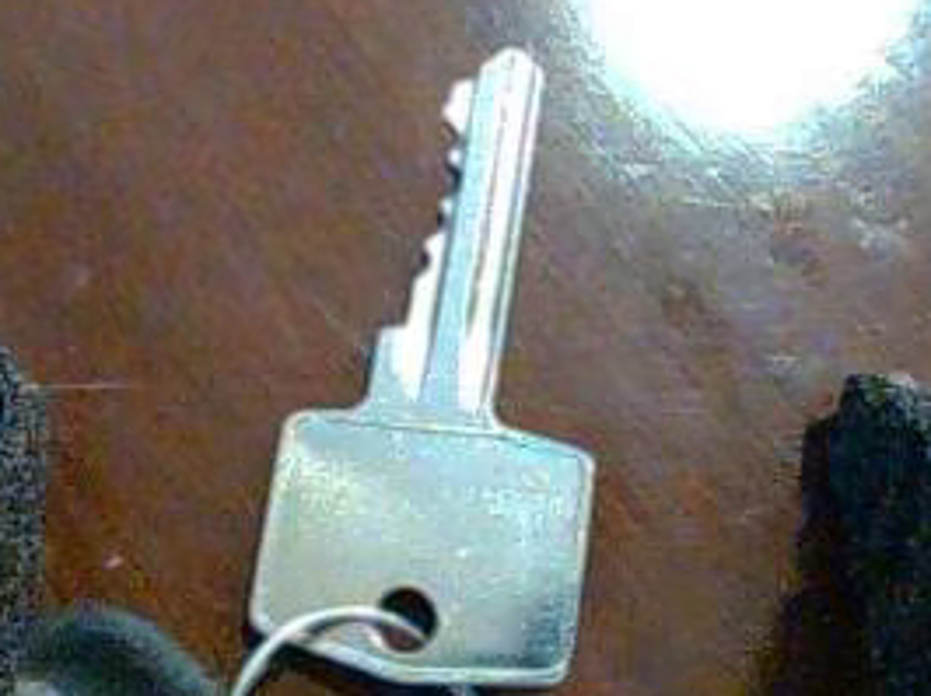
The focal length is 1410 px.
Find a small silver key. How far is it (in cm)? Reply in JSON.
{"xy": [439, 515], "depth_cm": 10.7}
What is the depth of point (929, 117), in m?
0.116
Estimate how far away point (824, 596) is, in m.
0.105
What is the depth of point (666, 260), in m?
0.114
